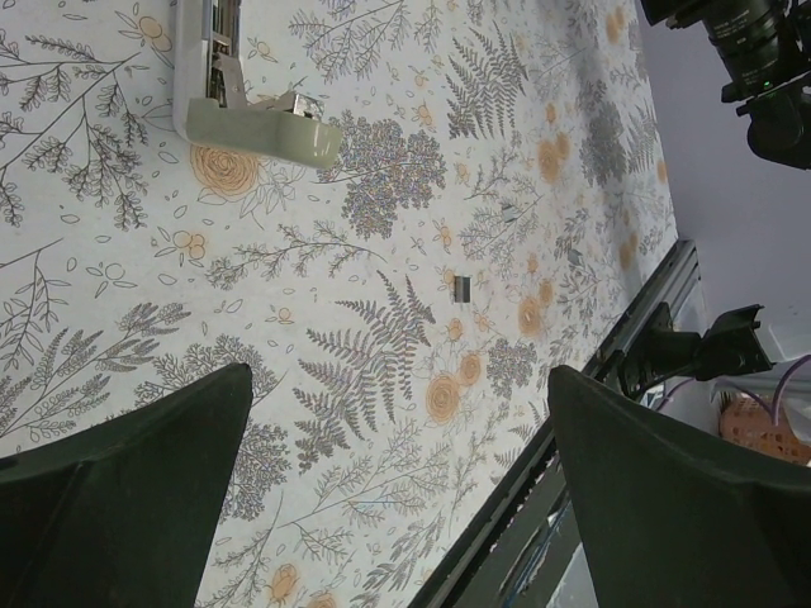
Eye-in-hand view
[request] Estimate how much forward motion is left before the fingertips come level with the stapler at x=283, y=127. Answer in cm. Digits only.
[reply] 8
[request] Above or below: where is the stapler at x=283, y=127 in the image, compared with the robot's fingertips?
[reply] above
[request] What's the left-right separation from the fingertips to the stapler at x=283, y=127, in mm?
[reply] left 41
